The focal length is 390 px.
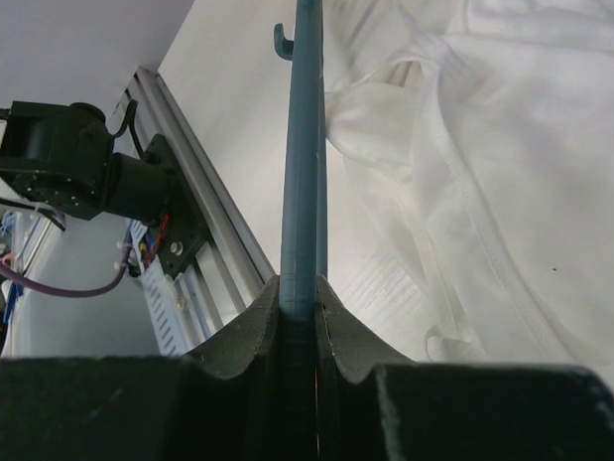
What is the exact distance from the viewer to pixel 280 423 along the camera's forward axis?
0.298 ft

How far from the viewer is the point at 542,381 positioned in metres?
0.033

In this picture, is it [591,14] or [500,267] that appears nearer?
[500,267]

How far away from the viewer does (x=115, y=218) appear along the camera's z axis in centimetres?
53.7

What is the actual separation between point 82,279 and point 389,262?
1.661 feet

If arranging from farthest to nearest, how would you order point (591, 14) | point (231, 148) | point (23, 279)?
point (231, 148)
point (23, 279)
point (591, 14)

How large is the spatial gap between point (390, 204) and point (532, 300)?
4.11 inches

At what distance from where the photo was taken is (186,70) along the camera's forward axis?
1.622ft

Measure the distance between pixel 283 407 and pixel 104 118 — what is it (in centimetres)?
36.0

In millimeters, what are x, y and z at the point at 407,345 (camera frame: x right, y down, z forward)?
(54, 62, 209)

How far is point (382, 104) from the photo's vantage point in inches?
9.15

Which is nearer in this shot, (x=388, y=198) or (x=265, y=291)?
(x=265, y=291)

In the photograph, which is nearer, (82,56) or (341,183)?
(341,183)

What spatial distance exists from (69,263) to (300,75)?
0.624m

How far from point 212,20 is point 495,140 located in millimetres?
427

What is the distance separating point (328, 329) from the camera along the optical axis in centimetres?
9.4

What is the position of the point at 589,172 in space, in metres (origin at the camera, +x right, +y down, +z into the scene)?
(0.108, -0.022, 0.146)

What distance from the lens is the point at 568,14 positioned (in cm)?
18.7

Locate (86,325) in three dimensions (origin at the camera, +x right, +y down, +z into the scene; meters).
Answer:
(-0.295, 0.127, 0.518)

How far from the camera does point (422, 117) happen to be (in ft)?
0.617

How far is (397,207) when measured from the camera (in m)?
0.232

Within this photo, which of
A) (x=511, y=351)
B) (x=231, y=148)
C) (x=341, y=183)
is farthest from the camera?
(x=231, y=148)

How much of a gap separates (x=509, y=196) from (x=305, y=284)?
0.104 m
